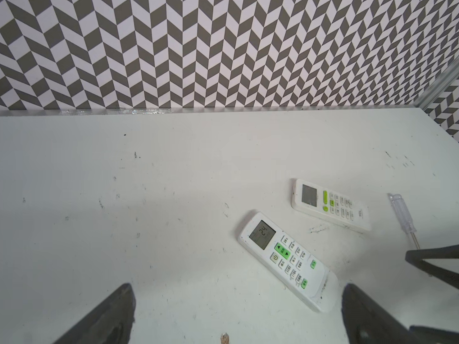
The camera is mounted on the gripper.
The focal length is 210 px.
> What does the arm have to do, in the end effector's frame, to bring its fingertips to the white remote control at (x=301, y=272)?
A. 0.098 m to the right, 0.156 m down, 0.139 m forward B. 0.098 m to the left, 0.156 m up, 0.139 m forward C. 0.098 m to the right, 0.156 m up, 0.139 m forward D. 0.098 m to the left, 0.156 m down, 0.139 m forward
A
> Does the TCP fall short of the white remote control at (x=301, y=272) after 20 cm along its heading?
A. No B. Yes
A
